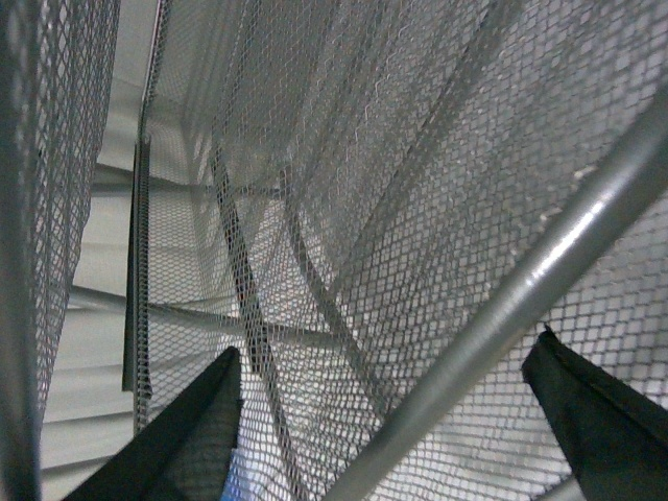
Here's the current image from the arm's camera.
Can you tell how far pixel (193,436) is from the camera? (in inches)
2.8 in
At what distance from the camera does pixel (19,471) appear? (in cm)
10.5 cm
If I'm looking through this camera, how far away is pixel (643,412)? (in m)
0.072 m
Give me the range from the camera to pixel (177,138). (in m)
0.344 m
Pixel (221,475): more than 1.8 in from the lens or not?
yes
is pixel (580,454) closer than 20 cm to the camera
yes
